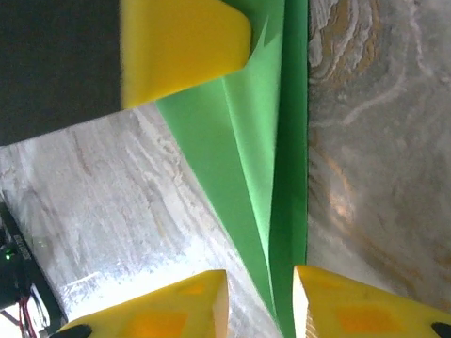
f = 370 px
[INFO] the paper at (x=238, y=126) alignment move from the gripper axis: Left 1 cm / up 3 cm.
[INFO] the paper at (x=238, y=126) depth: 12 cm.
